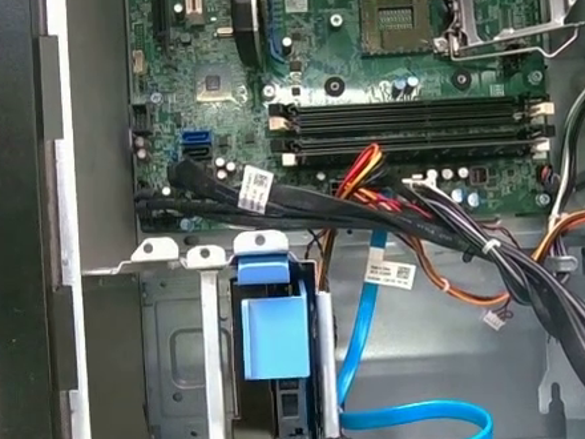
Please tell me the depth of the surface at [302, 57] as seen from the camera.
Approximately 12.5 inches.

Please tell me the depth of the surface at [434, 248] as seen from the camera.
Approximately 12.7 inches.

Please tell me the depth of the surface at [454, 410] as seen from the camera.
Approximately 7.6 inches.

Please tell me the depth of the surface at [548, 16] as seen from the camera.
Approximately 11.9 inches.

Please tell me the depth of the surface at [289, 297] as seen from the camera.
Approximately 6.7 inches.

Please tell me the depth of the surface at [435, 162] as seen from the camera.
Approximately 12.2 inches.

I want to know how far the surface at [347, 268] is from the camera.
Roughly 12.8 inches.

